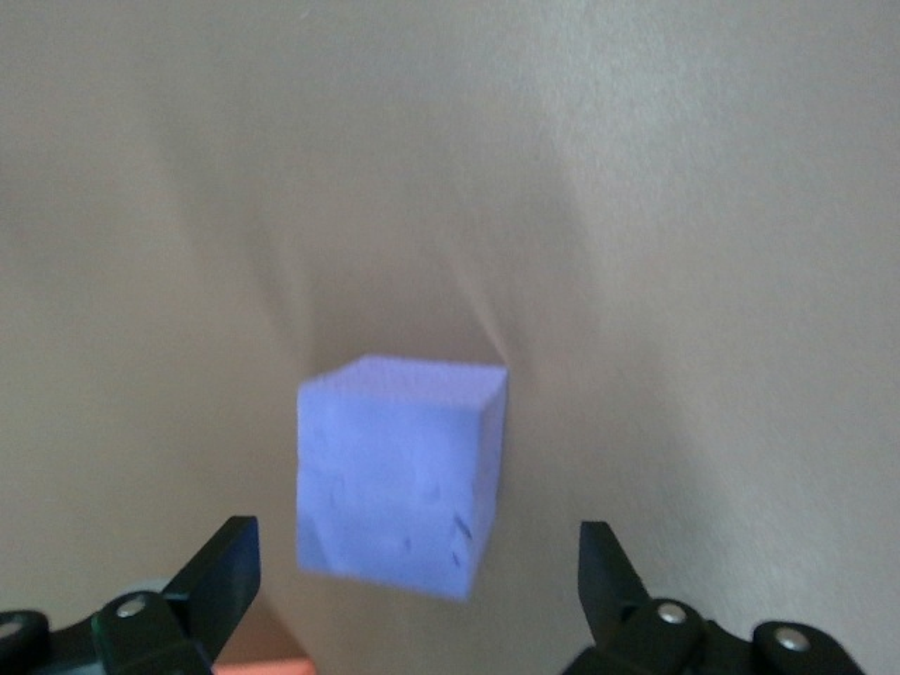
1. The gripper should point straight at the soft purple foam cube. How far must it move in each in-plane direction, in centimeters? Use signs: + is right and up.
-0.6, 3.4
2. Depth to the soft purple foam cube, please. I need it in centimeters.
16.5
